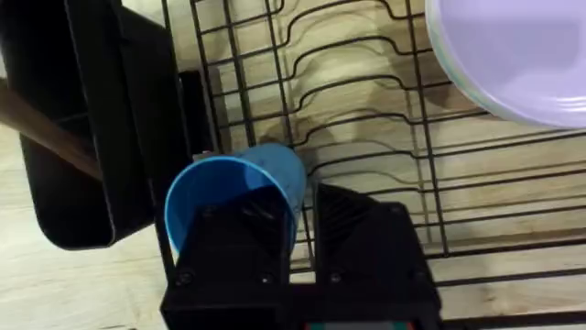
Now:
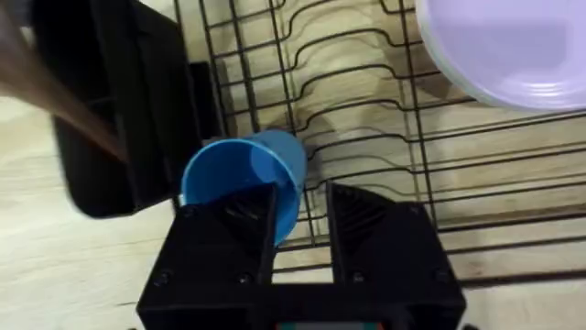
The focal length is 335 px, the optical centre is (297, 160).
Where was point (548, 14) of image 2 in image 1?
[573, 20]
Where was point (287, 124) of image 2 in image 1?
[285, 137]
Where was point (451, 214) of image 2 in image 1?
[462, 235]
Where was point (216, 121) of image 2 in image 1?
[208, 134]
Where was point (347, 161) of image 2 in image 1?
[350, 178]
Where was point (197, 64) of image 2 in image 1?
[187, 73]
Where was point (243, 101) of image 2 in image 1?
[237, 112]
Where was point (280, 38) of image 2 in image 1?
[278, 45]
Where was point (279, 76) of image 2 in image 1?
[277, 86]
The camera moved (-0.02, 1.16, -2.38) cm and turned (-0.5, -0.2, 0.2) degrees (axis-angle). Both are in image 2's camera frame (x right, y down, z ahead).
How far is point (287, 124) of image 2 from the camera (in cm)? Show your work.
In image 1: (285, 137)
Lens distortion: small
With the camera's turn undone = (285, 137) rotated by (0.5, 0.2, -0.2) degrees = (286, 134)
Parallax in y = 134 - 124 = 10 px
Pixels from centre = 134 - 160 = -26 px
Depth = (focal length * move down - pixels from centre * move ahead) / parallax = (335 * 1.16 - (-26) * (-2.38)) / 10 = (388.6 - 61.88) / 10 = 326.72 / 10 = 32.7 cm
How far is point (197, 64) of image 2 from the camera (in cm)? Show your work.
In image 1: (187, 73)
Lens distortion: small
With the camera's turn undone = (187, 73) rotated by (0.5, 0.2, -0.2) degrees = (188, 70)
Parallax in x = 188 - 197 = -9 px, too small to triangulate
Depth by eye ~ 30.0 cm
